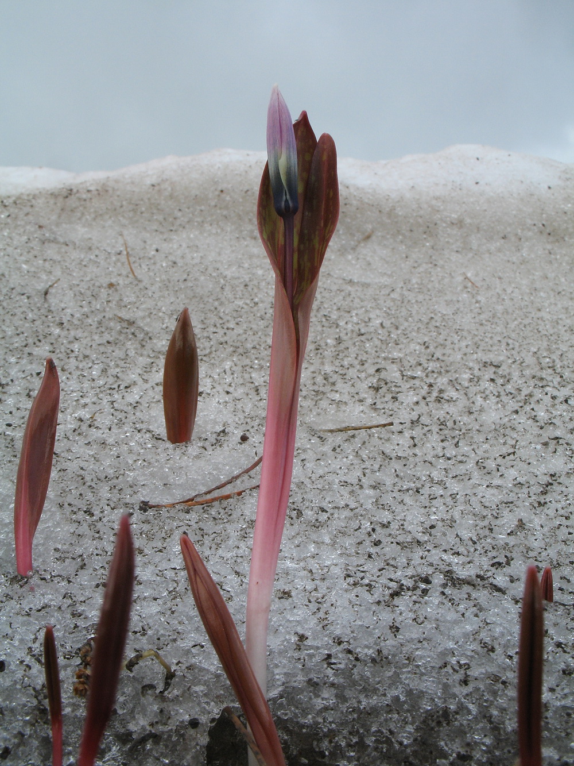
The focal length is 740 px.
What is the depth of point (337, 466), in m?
0.26
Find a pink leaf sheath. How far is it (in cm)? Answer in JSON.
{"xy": [287, 360], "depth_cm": 15.5}
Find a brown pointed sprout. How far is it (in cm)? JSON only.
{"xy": [35, 466], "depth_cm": 18.7}
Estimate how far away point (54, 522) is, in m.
0.23
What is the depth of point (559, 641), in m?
0.19
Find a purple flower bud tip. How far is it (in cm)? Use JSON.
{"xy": [282, 156], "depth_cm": 14.9}
